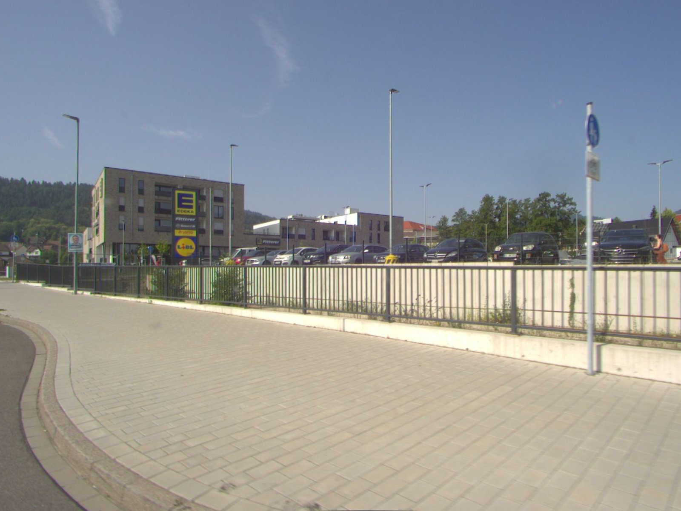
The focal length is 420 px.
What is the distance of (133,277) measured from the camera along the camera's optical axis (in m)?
16.9

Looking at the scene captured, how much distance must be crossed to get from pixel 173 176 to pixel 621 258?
256 ft

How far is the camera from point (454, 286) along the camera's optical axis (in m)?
16.5

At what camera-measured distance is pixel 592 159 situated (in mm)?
5080

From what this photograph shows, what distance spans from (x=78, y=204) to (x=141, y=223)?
59830 millimetres

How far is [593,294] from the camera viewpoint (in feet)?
42.8

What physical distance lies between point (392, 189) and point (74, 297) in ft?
46.4

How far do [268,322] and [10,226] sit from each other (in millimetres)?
28765

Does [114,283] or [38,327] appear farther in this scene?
[114,283]

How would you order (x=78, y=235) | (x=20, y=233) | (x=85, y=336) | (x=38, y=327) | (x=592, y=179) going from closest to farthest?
(x=592, y=179) < (x=85, y=336) < (x=38, y=327) < (x=78, y=235) < (x=20, y=233)

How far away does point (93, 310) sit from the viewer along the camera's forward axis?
1282 cm

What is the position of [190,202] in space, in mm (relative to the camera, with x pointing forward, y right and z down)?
(43413, -15034, -5105)

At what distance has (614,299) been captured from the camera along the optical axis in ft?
41.4

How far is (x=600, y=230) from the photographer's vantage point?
1305 centimetres

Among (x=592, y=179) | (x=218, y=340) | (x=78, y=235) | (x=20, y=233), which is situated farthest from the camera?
(x=20, y=233)

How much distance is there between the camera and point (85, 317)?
36.3 feet

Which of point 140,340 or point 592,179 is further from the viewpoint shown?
point 140,340

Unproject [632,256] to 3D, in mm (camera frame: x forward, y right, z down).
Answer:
(13025, 9487, 39)

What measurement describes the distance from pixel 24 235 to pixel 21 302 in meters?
18.5

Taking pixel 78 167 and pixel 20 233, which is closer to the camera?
pixel 78 167

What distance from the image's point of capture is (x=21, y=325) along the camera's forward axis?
10.6 m

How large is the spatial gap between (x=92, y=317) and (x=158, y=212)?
235ft

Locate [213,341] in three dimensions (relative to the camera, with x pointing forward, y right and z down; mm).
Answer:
(7685, -2282, 1492)
